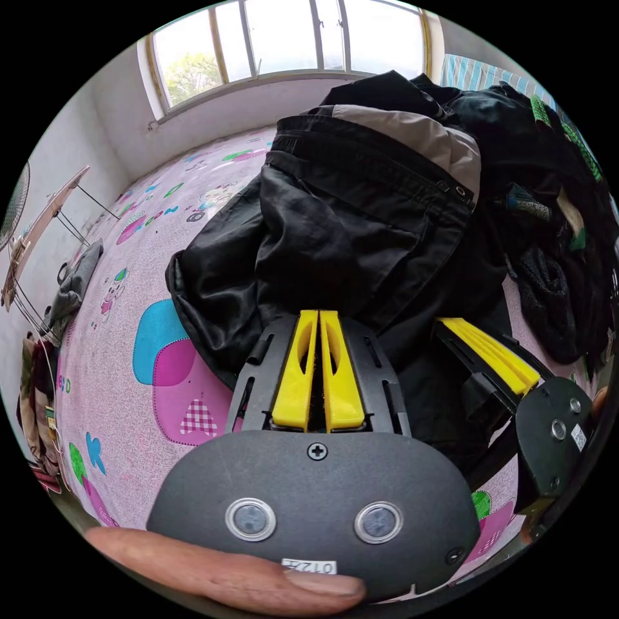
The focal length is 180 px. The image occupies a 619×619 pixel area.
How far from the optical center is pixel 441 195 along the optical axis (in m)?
0.139

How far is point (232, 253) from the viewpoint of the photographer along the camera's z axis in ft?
0.654

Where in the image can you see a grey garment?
(73, 283)

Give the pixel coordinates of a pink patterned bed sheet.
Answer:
(128,400)

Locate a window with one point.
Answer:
[291,39]

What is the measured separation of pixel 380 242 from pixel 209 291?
0.193 metres

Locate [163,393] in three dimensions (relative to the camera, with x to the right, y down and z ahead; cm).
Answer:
(-18.6, 9.8, 16.8)

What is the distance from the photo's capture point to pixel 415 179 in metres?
0.146

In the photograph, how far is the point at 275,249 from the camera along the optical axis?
0.172m

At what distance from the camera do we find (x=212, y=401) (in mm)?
168

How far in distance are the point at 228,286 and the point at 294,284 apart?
3.22 inches

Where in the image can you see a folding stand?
(39, 225)

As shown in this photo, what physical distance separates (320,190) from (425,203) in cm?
12.2

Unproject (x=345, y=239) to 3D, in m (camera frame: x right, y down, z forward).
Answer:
(0.031, -0.071, 0.160)

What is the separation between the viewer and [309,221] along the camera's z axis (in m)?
0.164

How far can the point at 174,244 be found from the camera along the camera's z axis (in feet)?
0.980

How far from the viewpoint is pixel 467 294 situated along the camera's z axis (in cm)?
14.6
